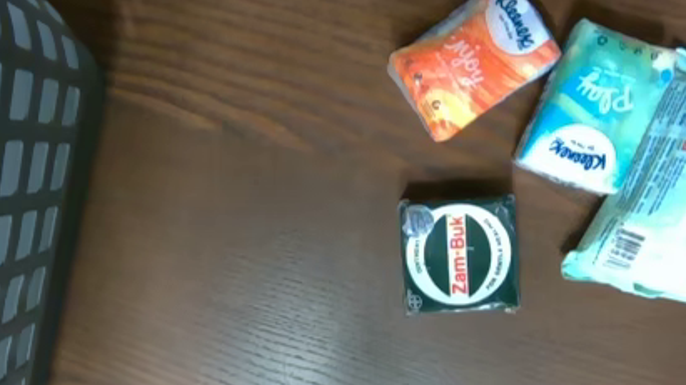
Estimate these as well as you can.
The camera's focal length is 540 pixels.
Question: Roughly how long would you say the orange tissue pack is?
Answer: 7.5 centimeters

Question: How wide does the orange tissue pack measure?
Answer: 4.9 centimeters

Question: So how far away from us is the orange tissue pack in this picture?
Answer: 26.9 centimeters

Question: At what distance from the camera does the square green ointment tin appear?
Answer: 29.5 centimeters

